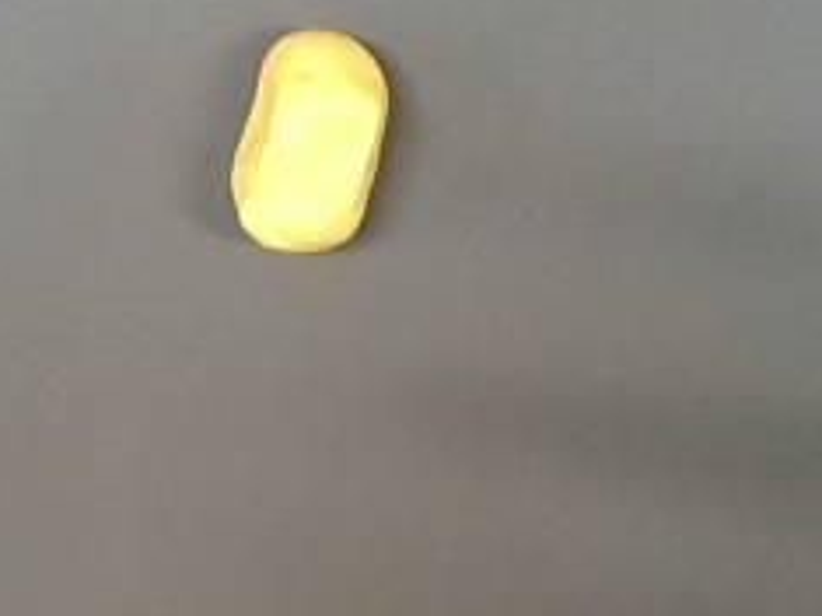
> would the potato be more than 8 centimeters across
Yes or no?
no
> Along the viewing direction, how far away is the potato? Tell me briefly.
Roughly 55.0 centimeters from the viewpoint.
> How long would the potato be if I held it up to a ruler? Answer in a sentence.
It's 9.3 centimeters long.
